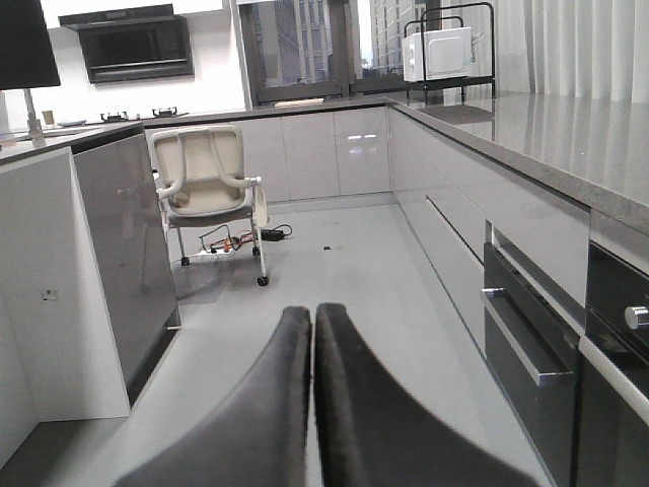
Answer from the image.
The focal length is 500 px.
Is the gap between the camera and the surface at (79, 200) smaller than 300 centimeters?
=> Yes
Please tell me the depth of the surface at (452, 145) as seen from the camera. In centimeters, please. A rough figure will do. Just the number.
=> 170
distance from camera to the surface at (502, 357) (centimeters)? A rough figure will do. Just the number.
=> 142
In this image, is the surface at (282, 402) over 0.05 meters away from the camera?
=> Yes
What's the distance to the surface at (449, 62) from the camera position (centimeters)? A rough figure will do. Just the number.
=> 258
